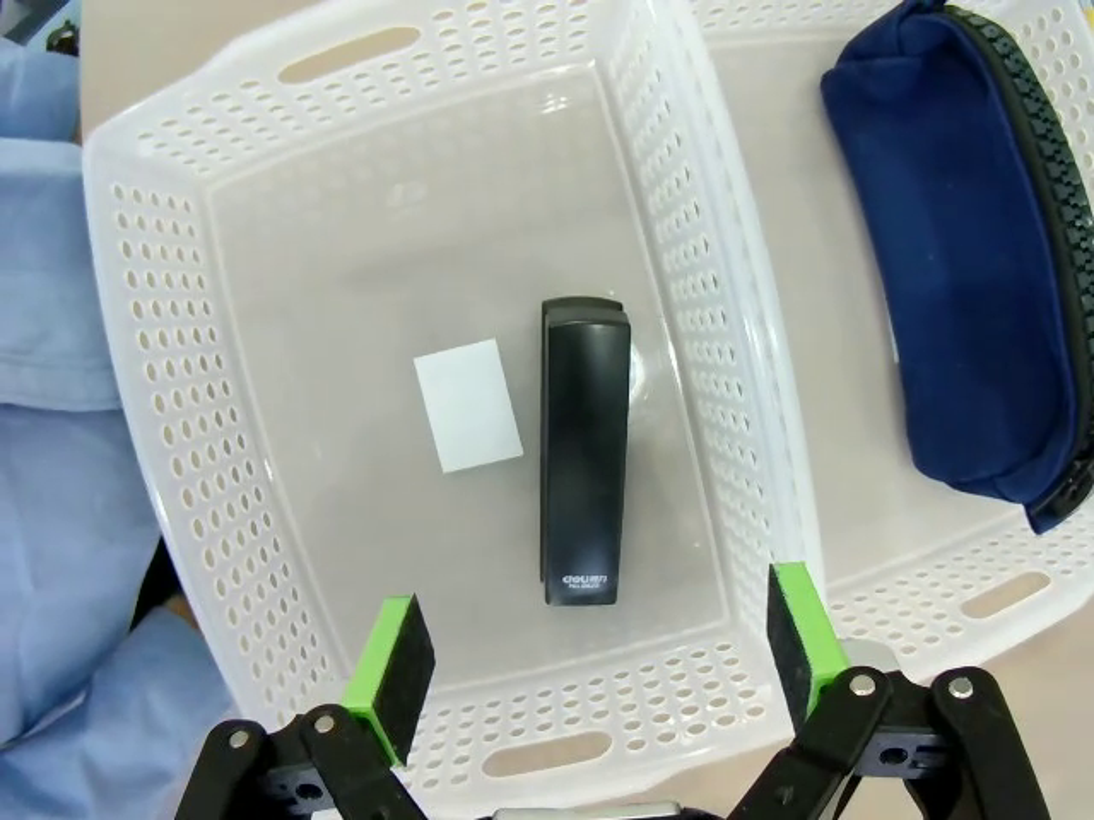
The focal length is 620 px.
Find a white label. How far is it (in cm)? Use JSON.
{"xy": [467, 405], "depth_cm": 25.6}
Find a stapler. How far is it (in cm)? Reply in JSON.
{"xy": [585, 455], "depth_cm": 21.5}
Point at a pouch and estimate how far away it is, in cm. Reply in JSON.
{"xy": [964, 255], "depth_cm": 20.1}
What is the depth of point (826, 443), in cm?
26.1
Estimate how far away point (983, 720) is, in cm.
7.3
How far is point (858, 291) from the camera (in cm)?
25.1
